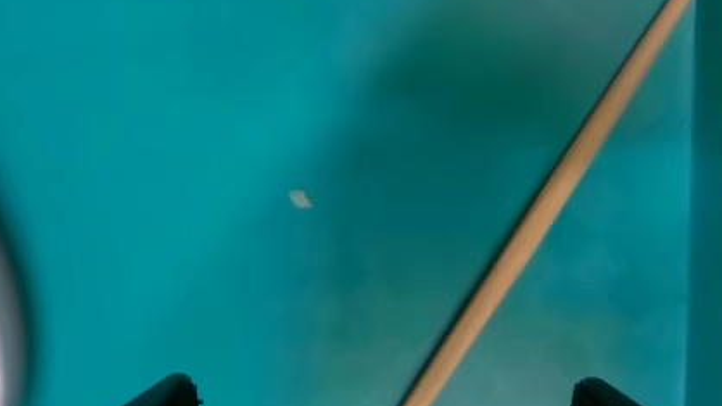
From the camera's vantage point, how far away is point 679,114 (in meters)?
0.138

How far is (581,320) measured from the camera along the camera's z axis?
6.13 inches

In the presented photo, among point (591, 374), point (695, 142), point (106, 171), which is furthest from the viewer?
point (106, 171)

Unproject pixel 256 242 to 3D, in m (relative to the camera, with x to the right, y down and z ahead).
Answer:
(-0.032, 0.012, 0.174)

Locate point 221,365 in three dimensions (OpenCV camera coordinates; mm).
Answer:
(-46, 54, 187)

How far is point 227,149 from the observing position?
17.0 centimetres

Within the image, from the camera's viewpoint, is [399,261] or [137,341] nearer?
[399,261]

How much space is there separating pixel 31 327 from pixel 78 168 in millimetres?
63

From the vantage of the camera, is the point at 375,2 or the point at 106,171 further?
the point at 106,171

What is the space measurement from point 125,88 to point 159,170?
0.027 metres

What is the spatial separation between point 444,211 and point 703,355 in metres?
0.078

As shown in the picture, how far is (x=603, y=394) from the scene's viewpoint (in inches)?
3.27

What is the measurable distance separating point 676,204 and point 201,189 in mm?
136

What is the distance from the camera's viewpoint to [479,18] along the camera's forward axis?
0.145 m

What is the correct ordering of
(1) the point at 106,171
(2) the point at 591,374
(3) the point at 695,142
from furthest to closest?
(1) the point at 106,171 > (2) the point at 591,374 > (3) the point at 695,142

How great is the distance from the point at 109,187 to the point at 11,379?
3.09 inches

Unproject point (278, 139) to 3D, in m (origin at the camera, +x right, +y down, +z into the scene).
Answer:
(-0.024, -0.019, 0.166)

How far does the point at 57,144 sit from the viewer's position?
18.4cm

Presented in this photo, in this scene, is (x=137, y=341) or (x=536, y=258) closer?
(x=536, y=258)

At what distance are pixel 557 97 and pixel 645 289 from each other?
0.189 feet

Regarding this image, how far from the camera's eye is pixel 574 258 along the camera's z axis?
0.153 m

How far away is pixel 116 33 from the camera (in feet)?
0.561

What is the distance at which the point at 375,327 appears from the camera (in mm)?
171
